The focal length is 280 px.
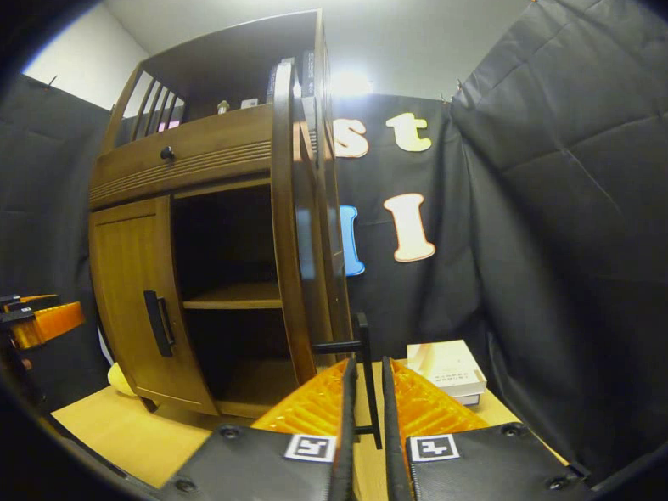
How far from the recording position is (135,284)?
43.8 cm

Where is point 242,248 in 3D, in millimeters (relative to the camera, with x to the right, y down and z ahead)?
(-279, -6, 795)

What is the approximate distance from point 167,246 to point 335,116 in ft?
3.704

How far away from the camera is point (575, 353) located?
0.479 m

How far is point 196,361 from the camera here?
44.0 cm

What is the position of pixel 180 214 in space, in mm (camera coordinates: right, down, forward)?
(-306, -78, 474)

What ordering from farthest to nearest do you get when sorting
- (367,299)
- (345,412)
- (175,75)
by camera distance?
(367,299), (175,75), (345,412)

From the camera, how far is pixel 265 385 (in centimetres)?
58.9

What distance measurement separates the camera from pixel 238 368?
70.1 centimetres

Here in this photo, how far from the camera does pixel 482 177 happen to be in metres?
0.964

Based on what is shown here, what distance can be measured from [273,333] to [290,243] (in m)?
0.769

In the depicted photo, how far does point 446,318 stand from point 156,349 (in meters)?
1.068

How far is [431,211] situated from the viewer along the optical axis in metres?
1.125

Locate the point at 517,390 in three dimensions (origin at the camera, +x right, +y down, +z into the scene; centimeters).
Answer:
(63.5, 58.3, 69.2)

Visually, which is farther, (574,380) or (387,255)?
(387,255)

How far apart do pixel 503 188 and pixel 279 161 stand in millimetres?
974

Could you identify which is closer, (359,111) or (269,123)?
(269,123)

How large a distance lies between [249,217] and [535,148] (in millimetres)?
901

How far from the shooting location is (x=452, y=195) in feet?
3.704

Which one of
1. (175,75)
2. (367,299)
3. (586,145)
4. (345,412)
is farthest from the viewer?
(367,299)

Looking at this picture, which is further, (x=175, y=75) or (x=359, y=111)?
(x=359, y=111)

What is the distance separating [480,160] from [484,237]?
379 millimetres

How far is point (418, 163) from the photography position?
3.816ft
